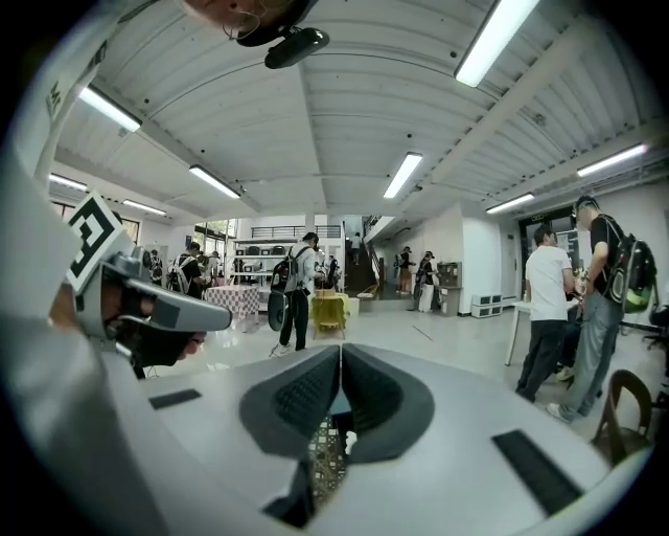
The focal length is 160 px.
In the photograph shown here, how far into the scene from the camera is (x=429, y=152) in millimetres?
1950

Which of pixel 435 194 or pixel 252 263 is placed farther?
pixel 252 263

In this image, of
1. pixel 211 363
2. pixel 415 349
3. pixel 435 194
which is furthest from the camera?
pixel 435 194

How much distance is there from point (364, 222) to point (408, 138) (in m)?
3.770

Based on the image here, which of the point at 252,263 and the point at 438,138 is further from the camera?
the point at 252,263

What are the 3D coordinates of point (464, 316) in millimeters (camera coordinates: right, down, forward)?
(3037, 1208, 3162)

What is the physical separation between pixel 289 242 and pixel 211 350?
114.32 inches

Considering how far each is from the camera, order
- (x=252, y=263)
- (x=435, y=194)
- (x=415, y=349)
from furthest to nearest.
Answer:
(x=252, y=263) > (x=435, y=194) > (x=415, y=349)

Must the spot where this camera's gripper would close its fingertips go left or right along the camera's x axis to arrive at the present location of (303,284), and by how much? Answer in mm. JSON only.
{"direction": "left", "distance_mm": 491}

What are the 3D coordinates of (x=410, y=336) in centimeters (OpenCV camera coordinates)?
(123.0, 121.0, 248.8)

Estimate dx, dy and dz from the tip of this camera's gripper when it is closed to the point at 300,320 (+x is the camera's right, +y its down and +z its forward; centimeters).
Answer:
(-53.9, 70.4, 201.4)

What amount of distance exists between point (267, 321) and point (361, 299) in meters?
2.409

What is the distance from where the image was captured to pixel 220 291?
2507 millimetres

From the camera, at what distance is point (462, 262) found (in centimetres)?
328.4

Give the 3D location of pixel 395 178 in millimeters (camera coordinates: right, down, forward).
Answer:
(846, -1333, 2133)

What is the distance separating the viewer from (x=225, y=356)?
169.3 cm

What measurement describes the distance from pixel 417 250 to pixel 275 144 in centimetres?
487.3

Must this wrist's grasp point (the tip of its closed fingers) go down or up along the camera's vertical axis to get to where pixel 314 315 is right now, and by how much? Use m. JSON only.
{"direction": "down", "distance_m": 0.770}

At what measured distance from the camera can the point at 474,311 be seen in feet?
9.994

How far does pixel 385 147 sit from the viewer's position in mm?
1985

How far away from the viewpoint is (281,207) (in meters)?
4.241

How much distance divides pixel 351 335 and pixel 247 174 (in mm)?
3624

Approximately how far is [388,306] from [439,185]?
3185mm

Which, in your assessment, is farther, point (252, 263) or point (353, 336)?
point (252, 263)

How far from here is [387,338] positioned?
2490 mm

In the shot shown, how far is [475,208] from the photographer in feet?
10.684

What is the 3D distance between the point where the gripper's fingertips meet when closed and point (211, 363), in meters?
2.387
